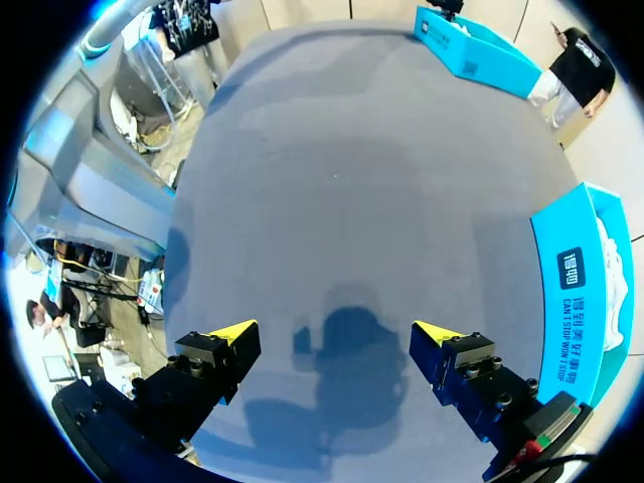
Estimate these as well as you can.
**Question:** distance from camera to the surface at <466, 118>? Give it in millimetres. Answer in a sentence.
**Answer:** Looking through the camera, the surface at <466, 118> is about 307 mm away.

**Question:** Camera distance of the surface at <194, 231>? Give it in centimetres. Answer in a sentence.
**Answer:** From where the picture was taken, the surface at <194, 231> is about 29.1 cm away.

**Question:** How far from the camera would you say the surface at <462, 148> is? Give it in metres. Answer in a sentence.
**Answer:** The estimated depth of the surface at <462, 148> from the camera is 0.289 m.

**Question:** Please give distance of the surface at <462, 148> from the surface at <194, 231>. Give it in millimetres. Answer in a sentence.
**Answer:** The actual distance between the surface at <462, 148> and the surface at <194, 231> is close to 472 mm.

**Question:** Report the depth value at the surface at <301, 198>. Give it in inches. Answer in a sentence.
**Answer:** The surface at <301, 198> is at a depth of 11.3 in.

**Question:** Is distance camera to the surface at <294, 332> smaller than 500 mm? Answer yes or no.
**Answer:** yes

